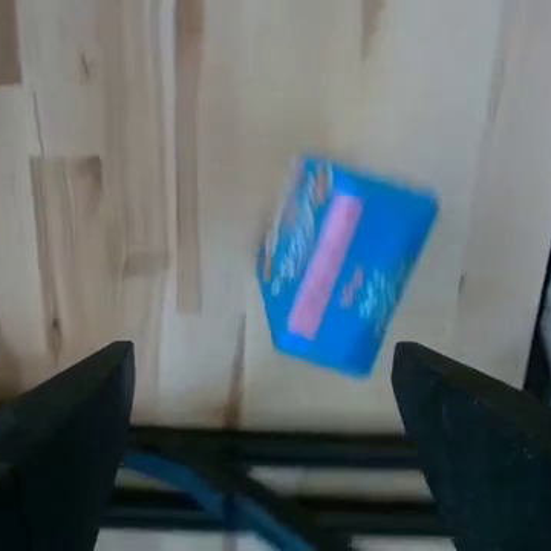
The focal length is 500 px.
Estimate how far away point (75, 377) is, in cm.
8.6
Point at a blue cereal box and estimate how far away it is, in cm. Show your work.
Location: (345, 265)
Edge pixels: (295, 357), (372, 177)
Apparent span = √((372 - 295)² + (357 - 177)²) = 196 px
Physical span ≈ 7.3 cm
Distance from the camera = focal length × physical span / apparent span = 500 × 7.3 / 196 = 18.6 cm
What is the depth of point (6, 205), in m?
0.30
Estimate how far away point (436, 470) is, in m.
0.09
